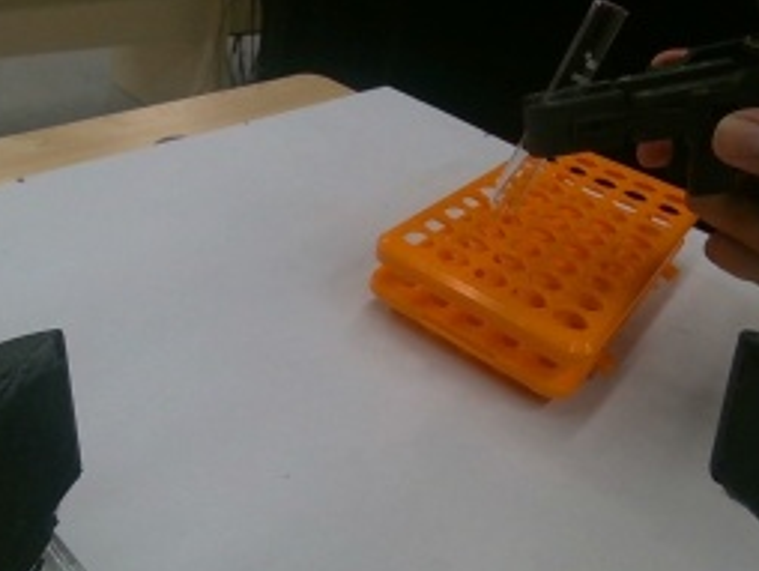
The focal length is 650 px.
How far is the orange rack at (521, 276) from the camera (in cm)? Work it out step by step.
True span: about 12.3 cm
Edge pixels: (444, 197), (634, 306)
Span in the image = sqrt((634 - 444)^2 + (306 - 197)^2) = 219 px
Depth = focal length * true span / span in the image = 650 * 12.3 / 219 = 36.5 cm
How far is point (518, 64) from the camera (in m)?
1.20
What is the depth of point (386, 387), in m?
0.33
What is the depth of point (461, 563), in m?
0.26
